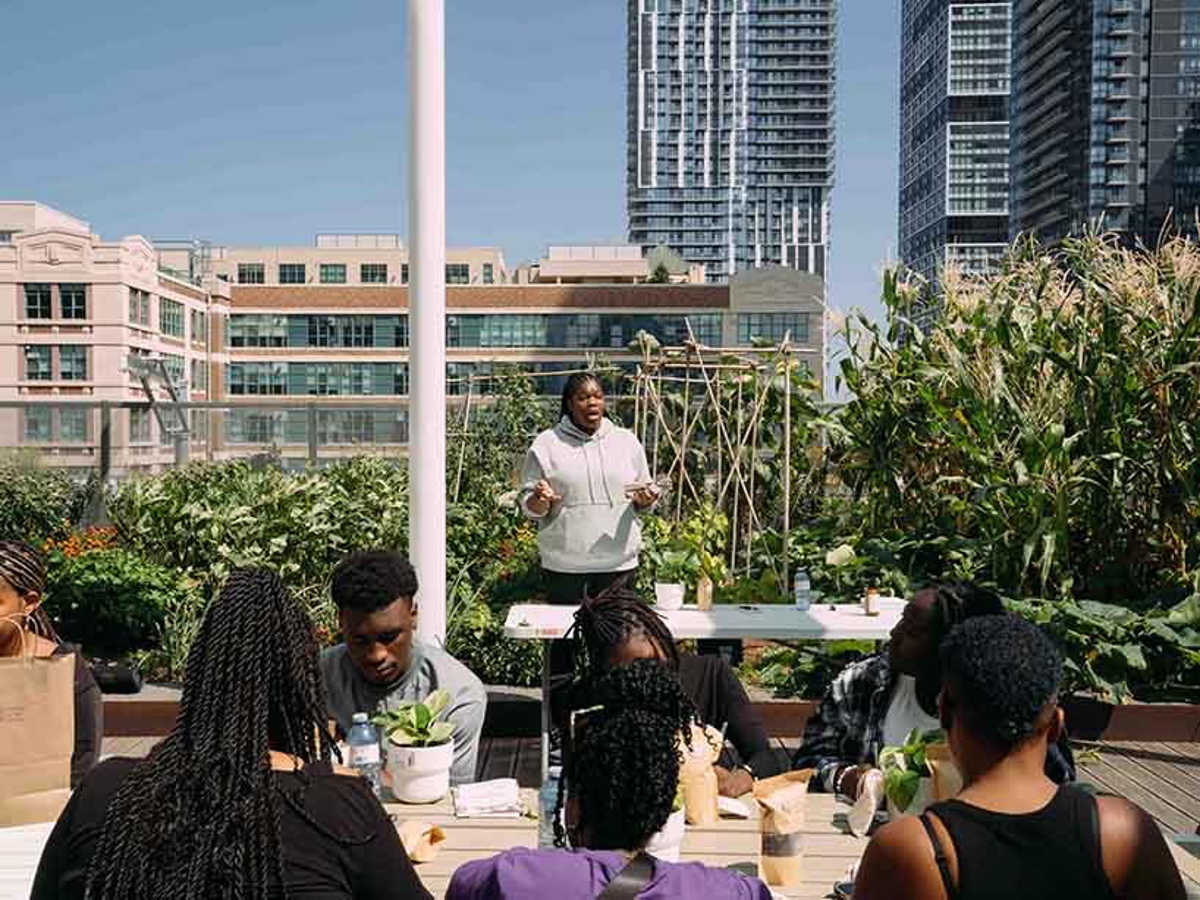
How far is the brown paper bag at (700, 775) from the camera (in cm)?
277.3
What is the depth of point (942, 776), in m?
2.396
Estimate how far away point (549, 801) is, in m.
2.545
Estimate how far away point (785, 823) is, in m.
2.475
